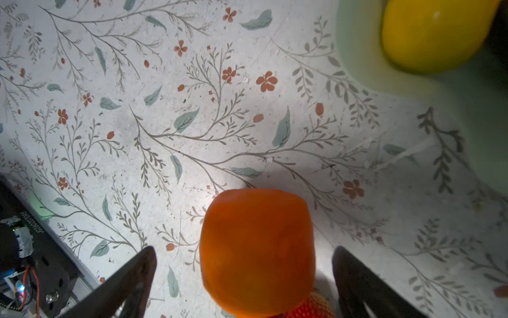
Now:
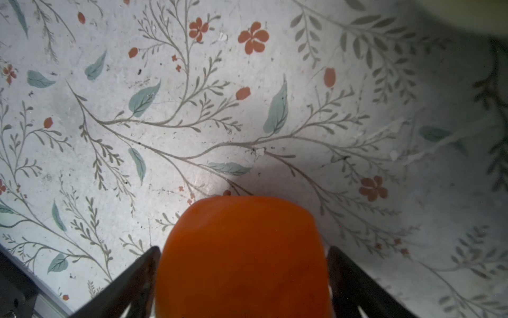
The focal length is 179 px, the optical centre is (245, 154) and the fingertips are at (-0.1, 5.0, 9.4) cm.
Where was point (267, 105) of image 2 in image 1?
[275, 127]
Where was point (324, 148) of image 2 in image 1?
[316, 158]
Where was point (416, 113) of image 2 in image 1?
[380, 135]
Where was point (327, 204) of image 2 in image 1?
[320, 201]
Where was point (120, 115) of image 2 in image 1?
[167, 131]
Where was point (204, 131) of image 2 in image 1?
[228, 144]
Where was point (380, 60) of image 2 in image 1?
[354, 98]
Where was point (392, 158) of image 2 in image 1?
[365, 166]
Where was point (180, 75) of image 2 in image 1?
[214, 104]
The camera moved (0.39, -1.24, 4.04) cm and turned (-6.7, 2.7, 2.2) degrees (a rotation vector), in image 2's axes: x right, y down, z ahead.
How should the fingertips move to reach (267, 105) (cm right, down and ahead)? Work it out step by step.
Match in image 1: (275, 127)
Lens distortion: small
With the camera's turn undone = (275, 127) rotated by (6.7, -2.7, -2.2) degrees = (266, 104)
Shift in x = 266 - 267 = -1 px, too small to triangulate
Depth by eye ≈ 10.7 cm
Right of the camera ≈ 1.3 cm
Down from the camera ≈ -2.7 cm
From the fingertips = (right, down, depth) - fingertips = (1.3, -2.7, 10.7) - (-0.1, 5.0, 9.4) = (1.4, -7.7, 1.3) cm
Is that point where the fingertips would close? no
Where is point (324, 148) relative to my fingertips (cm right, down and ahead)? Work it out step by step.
Match in image 1: (316, 158)
Lens distortion: small
With the camera's turn undone = (316, 158) rotated by (6.7, -2.7, -2.2) degrees = (306, 135)
Shift in x = 306 - 324 = -18 px
Pixels from centre = 306 - 245 = 61 px
Depth = (focal length * move right - pixels from centre * move ahead) / shift = (179 * 0.39 - 61 * 4.04) / (-18) = (69.81 - 246.44) / (-18) = -176.63 / (-18) = 9.8 cm
Right of the camera = (x - centre x) * depth / focal length = (324 - 245) * 9.8 / 179 = 4.3 cm
Down from the camera = (y - centre y) * depth / focal length = (148 - 154) * 9.8 / 179 = -0.3 cm
From the fingertips = (right, down, depth) - fingertips = (4.3, -0.3, 9.8) - (-0.1, 5.0, 9.4) = (4.4, -5.3, 0.4) cm
Is that point where the fingertips would close? no
